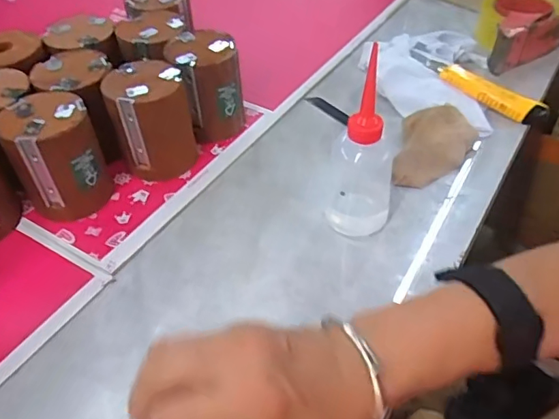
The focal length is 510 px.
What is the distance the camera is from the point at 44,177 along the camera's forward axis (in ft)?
1.559

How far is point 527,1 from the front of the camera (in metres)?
0.728

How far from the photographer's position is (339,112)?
63.4 cm

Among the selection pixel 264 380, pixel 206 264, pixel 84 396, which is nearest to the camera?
pixel 264 380

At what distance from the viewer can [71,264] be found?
18.85 inches

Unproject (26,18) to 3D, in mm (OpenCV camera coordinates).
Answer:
(-413, -311, 850)

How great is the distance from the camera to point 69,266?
0.477 metres

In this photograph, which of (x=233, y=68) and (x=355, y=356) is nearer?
(x=355, y=356)

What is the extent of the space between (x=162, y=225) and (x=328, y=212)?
6.44 inches

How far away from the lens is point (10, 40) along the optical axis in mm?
558

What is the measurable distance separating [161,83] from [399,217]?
269mm

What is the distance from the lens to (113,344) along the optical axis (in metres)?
0.417

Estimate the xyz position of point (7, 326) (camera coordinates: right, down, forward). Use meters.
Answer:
(-0.238, 0.103, 0.454)

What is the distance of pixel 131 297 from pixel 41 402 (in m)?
0.105

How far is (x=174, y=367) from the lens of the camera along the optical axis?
0.758 ft

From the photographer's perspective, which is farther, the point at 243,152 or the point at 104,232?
the point at 243,152

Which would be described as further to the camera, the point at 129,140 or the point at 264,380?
the point at 129,140

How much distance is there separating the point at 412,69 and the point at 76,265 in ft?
1.493

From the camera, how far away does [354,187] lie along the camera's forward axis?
51.4 centimetres

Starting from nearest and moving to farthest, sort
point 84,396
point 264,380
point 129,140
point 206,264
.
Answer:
point 264,380
point 84,396
point 206,264
point 129,140

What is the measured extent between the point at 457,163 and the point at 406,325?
0.335 metres

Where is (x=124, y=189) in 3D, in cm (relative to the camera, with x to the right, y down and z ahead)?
(-16.3, -2.1, 54.3)

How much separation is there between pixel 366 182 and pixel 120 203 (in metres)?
0.253
